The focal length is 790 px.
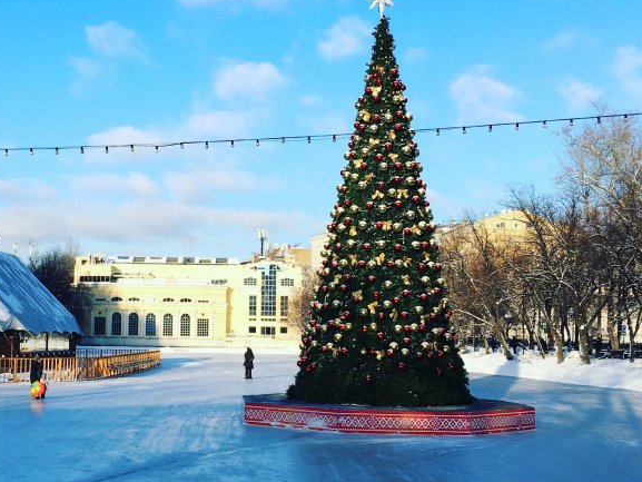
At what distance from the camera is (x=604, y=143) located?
36441mm

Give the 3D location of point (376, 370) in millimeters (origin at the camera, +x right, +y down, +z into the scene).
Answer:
(1228, 2912, 18016)

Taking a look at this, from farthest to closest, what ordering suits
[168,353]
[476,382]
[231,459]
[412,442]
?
[168,353], [476,382], [412,442], [231,459]

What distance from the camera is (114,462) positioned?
37.7 feet

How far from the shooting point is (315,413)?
665 inches

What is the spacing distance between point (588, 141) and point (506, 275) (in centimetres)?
1493

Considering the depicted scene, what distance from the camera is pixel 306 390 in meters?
18.6

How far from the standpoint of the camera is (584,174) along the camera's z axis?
123ft

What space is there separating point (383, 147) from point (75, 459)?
1066 centimetres

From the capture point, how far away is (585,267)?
4063 cm

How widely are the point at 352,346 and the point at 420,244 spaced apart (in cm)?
286

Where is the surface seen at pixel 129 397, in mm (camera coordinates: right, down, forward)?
(-5624, 4627, 22663)

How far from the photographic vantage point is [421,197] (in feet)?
63.4

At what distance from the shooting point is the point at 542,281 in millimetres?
42464

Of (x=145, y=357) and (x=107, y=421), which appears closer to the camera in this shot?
(x=107, y=421)

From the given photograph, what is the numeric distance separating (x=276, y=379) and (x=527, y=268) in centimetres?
1899

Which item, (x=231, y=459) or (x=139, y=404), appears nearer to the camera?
(x=231, y=459)

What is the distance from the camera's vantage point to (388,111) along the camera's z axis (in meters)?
19.5

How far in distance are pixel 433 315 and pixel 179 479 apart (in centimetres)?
933

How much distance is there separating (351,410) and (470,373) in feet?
92.2

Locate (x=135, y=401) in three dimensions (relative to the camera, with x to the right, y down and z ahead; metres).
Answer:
(-5.20, 4.50, 21.61)

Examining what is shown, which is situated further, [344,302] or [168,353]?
[168,353]

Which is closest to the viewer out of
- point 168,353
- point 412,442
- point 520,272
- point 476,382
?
point 412,442
